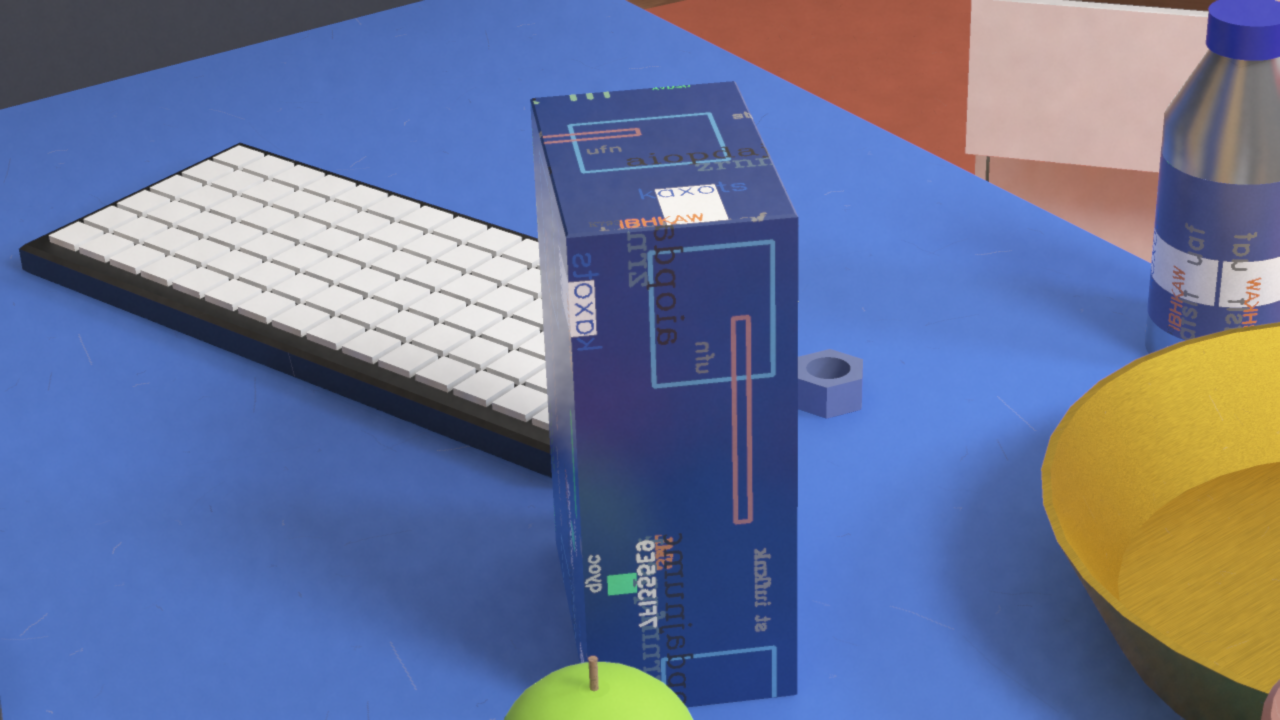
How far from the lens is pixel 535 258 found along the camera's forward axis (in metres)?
0.960

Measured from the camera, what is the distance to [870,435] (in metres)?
0.863

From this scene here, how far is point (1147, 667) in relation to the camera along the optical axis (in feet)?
2.318

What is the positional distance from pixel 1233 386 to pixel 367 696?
324 millimetres

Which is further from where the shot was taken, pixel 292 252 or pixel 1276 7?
pixel 292 252

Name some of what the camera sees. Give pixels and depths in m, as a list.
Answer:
- nut (830,383): 0.870 m
- bottle (1220,184): 0.851 m

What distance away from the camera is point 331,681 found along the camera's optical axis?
29.26 inches

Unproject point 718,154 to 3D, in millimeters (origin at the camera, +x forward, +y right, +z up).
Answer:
(684, 23, 60)

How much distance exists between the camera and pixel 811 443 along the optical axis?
33.85 inches

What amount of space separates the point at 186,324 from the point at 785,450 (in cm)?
34.4

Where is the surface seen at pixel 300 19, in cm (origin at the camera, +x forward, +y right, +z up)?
(123.4, -17.9, 17.9)

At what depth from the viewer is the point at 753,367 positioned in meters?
0.669

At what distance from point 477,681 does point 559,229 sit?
163mm

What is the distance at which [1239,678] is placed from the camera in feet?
2.155

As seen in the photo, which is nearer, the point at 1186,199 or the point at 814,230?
the point at 1186,199

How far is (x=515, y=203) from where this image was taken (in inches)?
41.18

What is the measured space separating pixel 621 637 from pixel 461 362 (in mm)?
209
